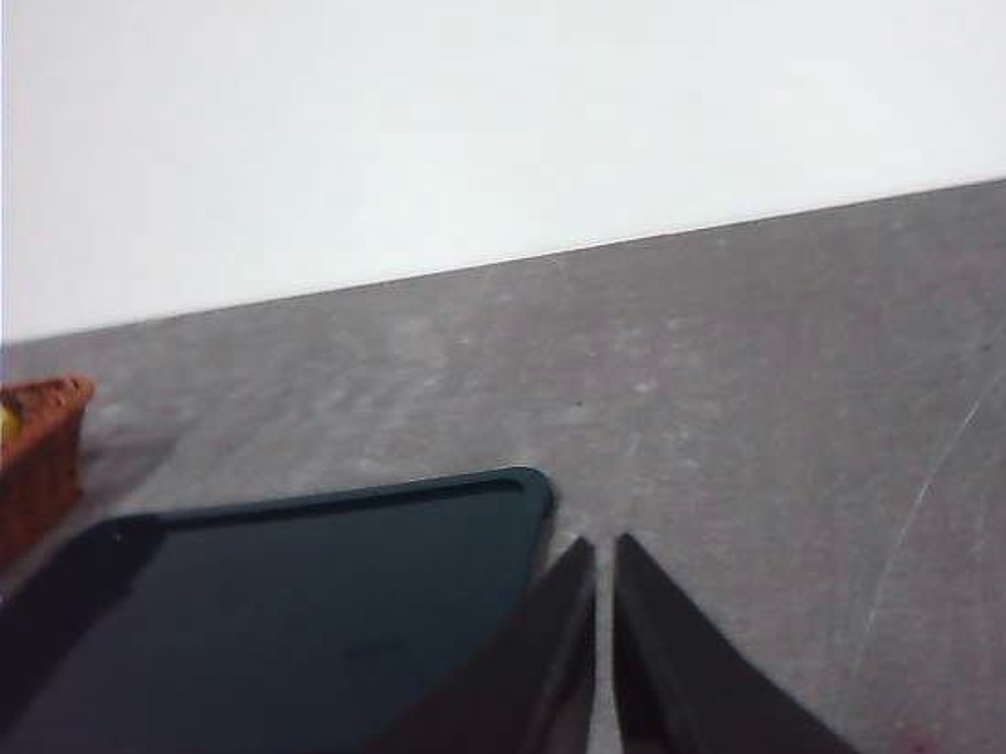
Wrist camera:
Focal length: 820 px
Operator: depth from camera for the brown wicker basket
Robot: 17.9 inches
